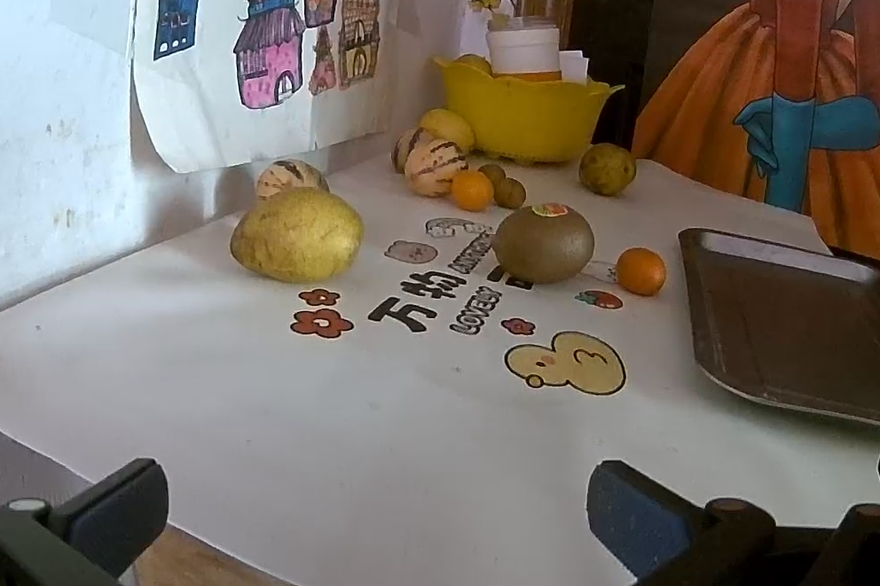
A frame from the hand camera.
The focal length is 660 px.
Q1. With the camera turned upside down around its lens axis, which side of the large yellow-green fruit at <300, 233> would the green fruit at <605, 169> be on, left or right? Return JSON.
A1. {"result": "left"}

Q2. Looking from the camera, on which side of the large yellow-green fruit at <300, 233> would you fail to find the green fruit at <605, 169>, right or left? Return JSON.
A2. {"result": "left"}

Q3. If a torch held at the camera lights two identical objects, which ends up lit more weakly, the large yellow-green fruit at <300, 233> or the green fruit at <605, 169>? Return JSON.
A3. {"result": "the green fruit"}

